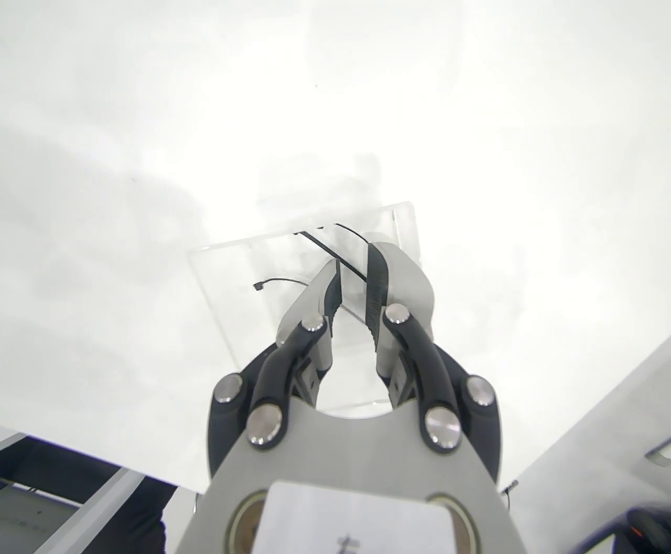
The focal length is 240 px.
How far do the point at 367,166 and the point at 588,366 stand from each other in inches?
7.55

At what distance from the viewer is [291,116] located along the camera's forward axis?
116 millimetres

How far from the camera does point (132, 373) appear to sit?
0.540 feet

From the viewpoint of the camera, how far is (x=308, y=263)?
0.138m

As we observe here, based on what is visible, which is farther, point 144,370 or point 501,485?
point 501,485

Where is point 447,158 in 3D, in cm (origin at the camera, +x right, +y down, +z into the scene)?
(4.8, -5.2, 12.0)

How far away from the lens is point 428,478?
0.050m

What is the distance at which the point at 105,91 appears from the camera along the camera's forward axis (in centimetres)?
11.4

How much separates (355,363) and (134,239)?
0.506ft

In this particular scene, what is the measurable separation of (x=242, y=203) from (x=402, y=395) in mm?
120

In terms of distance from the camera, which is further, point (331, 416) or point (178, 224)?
point (178, 224)

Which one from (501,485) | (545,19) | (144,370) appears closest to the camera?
(545,19)

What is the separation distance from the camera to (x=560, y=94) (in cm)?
11.1

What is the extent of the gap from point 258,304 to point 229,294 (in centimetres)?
1.9

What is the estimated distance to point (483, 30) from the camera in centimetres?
10.4

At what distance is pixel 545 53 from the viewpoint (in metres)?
0.106

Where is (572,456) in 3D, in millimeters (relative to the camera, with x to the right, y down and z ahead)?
(1003, 912, 1078)

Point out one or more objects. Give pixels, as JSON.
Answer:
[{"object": "loose tie", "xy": [320, 246]}, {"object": "spare tie", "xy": [259, 285]}, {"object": "clear plate", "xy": [230, 273]}]
